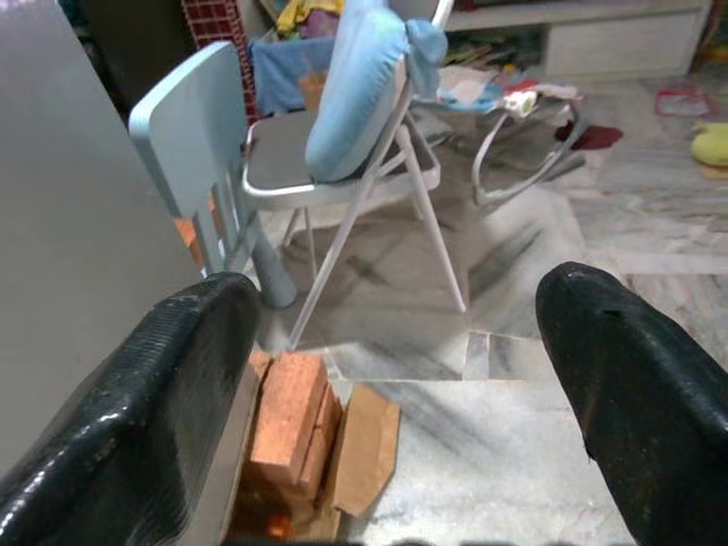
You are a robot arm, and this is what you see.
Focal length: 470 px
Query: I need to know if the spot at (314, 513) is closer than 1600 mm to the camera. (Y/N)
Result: Y
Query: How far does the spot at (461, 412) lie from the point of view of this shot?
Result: 926 mm
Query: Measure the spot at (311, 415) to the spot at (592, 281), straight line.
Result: 753 mm
